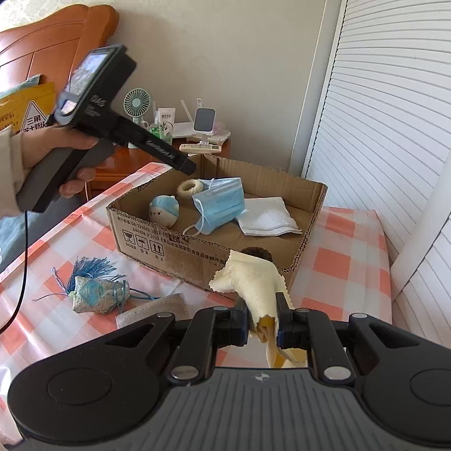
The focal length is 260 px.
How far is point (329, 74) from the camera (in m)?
0.81
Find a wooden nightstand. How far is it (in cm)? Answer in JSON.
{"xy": [127, 160], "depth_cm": 70.5}
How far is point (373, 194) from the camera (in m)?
0.55
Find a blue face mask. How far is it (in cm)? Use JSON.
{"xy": [219, 202], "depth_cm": 39.1}
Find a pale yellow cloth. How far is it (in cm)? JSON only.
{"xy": [254, 278], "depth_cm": 13.4}
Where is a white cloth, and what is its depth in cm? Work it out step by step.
Position in the image: (265, 217)
Opposite edges: (236, 218), (290, 215)
Size in pixels = sqrt((290 - 236)**2 + (218 - 215)**2) = 54 px
Actual size ~ 8.9 cm
Distance = focal length * actual size / size in pixels = 260 * 8.9 / 54 = 42.9 cm
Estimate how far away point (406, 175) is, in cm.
43.3
